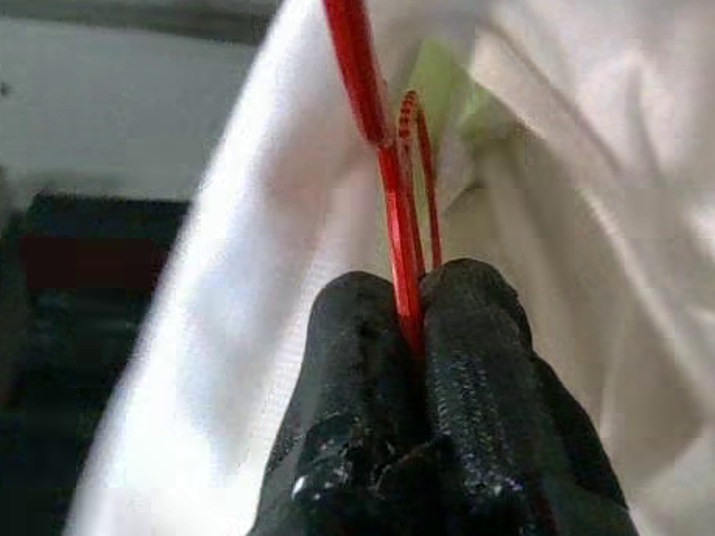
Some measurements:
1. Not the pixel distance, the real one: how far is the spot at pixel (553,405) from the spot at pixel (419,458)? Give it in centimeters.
The distance is about 1.5 cm.
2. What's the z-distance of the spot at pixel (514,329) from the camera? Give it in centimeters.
7.6 cm.
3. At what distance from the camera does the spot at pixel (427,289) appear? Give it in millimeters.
It's about 88 mm away.
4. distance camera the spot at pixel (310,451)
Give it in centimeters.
6.0 cm or so.
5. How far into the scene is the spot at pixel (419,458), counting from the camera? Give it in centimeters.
Estimated at 6.0 cm.
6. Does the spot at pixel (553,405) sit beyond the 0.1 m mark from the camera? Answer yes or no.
no
